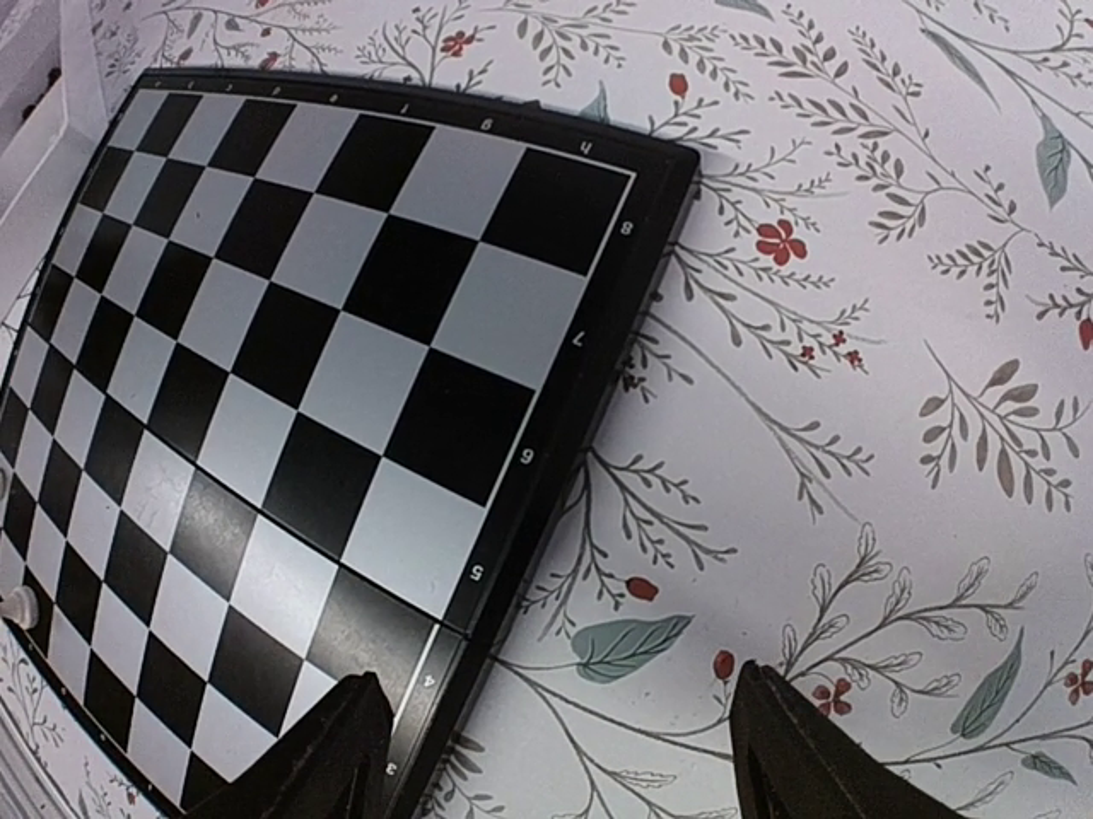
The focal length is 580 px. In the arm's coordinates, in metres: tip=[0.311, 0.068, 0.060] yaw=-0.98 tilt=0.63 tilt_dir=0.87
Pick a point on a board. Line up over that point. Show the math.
Board: at (332, 316)
Where the gripper would land: (597, 635)
Gap right in the image ≈ -0.071 m
Gap up in the image ≈ 0.090 m
Image right, in the arm's axes = (cos(yaw), sin(yaw)) = (cos(-0.98), sin(-0.98)) = (0.557, -0.830)
Image up, in the arm's axes = (-sin(yaw), cos(yaw)) = (0.830, 0.557)
Move = gap right * image right + gap up * image up = -0.071 * (0.557, -0.830) + 0.090 * (0.830, 0.557) = (0.035, 0.109) m
Goal = tip + move = (0.311, 0.068) + (0.035, 0.109) = (0.346, 0.177) m
Length of the move = sqrt(0.035^2 + 0.109^2) = 0.114 m
Lined up already (within 0.02 m)? 0.114 >= 0.02, so no
